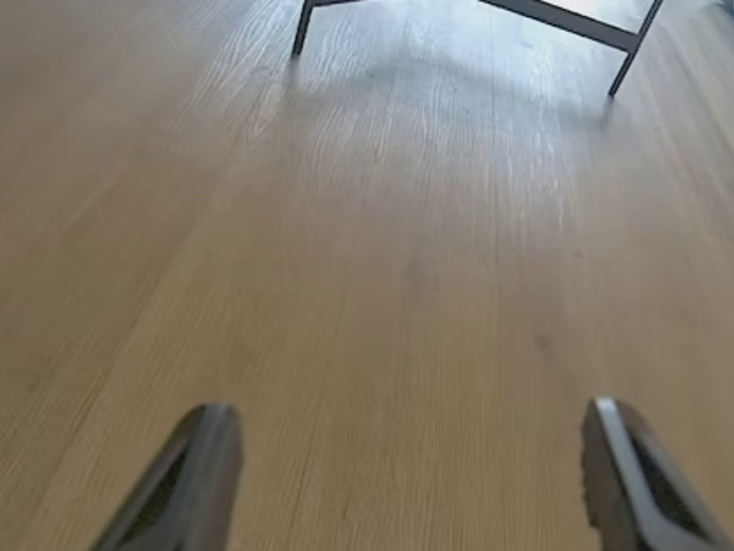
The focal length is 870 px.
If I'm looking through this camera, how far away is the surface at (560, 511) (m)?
0.788
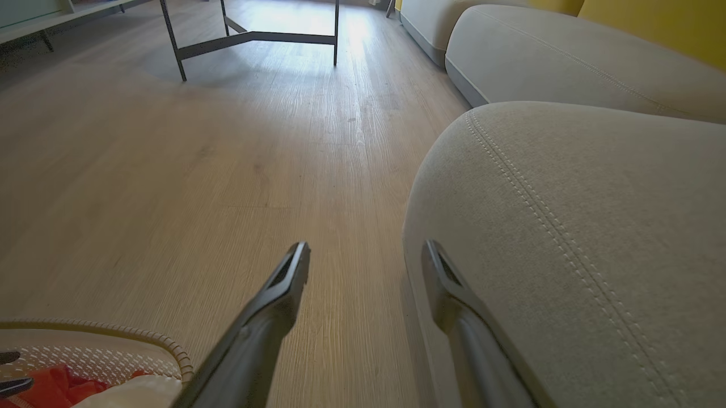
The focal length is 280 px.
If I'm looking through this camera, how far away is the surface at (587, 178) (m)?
0.212
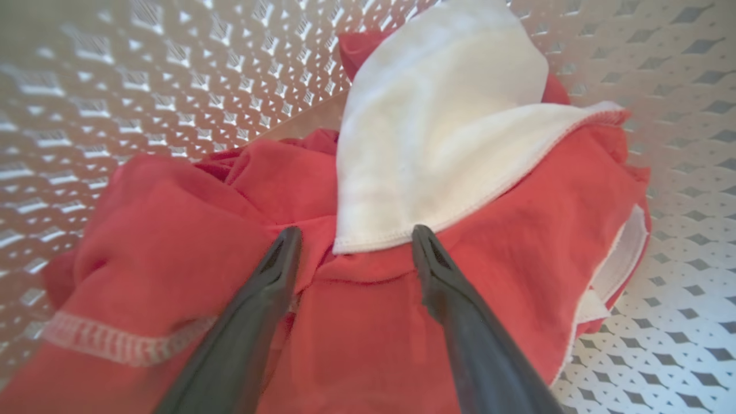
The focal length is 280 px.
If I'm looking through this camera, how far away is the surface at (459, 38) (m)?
0.103
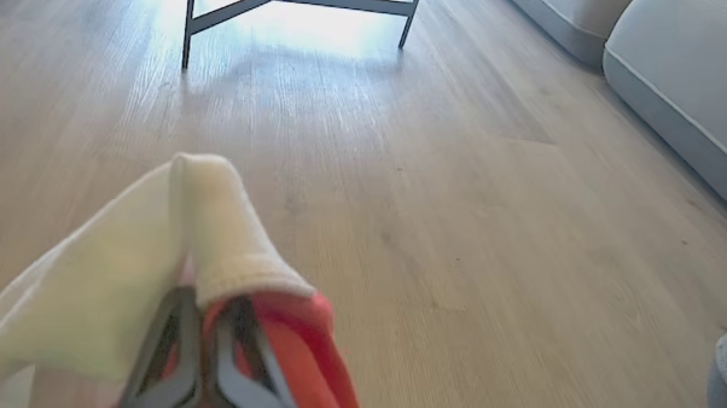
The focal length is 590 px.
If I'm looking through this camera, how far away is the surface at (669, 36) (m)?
1.623
